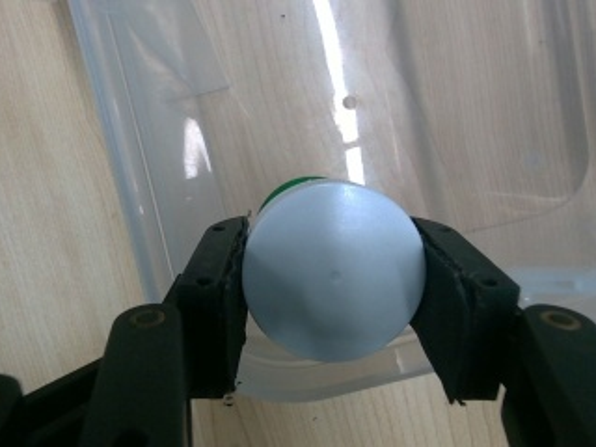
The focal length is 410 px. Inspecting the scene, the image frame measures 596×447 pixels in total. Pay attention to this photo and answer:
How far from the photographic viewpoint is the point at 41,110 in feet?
0.594

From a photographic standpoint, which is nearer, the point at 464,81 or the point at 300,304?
the point at 300,304

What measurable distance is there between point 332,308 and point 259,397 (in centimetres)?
13.4

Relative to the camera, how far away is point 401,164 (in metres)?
0.191

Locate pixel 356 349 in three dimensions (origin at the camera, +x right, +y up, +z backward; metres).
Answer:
(0.013, -0.027, -0.087)

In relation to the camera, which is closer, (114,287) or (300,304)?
(300,304)

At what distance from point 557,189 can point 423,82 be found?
83 millimetres

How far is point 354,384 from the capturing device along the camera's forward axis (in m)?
0.201

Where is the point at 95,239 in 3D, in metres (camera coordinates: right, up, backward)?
(-0.095, -0.007, -0.188)

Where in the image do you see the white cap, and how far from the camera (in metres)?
(332,270), 0.085 metres

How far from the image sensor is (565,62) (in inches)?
7.47

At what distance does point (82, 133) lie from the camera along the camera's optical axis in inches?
7.20

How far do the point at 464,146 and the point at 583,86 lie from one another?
0.063 m

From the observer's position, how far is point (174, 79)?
0.596 ft

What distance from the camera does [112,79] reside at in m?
0.181

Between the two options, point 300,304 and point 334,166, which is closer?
point 300,304

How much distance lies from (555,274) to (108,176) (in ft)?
0.722

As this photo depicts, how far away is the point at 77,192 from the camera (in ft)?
0.608
